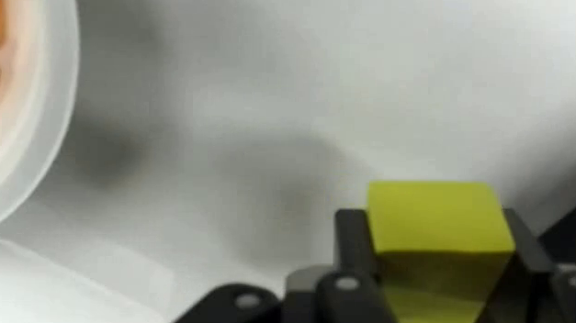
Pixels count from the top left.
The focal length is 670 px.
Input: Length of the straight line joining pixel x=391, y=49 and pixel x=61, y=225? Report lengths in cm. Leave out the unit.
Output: 13.4
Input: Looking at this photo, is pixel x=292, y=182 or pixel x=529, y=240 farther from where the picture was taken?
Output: pixel x=292, y=182
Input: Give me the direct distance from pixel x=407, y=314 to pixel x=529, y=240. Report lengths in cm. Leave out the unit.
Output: 3.5
